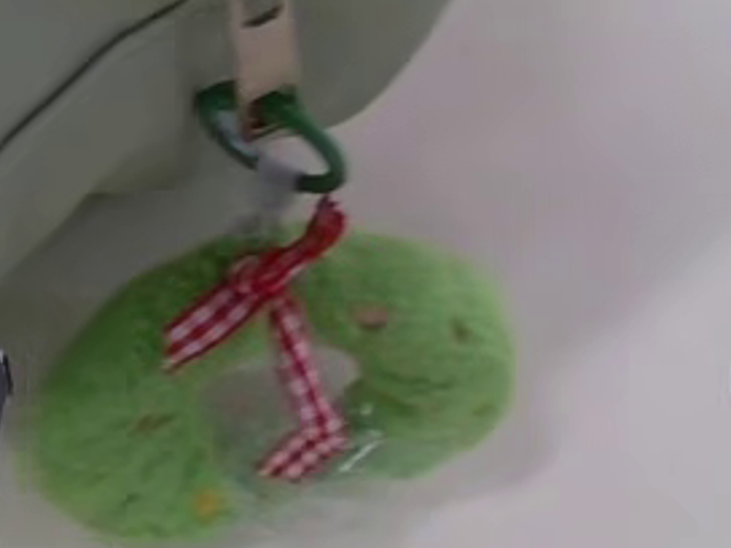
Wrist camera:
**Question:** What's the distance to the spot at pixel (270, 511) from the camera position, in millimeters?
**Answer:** 175

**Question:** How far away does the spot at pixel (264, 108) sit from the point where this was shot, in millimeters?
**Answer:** 149

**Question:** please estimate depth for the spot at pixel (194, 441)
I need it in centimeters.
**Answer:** 17.3

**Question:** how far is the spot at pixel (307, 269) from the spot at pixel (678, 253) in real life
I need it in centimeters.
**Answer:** 7.7

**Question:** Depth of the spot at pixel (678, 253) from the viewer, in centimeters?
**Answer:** 21.4

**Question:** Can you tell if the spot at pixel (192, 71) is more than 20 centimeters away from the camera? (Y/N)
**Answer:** N

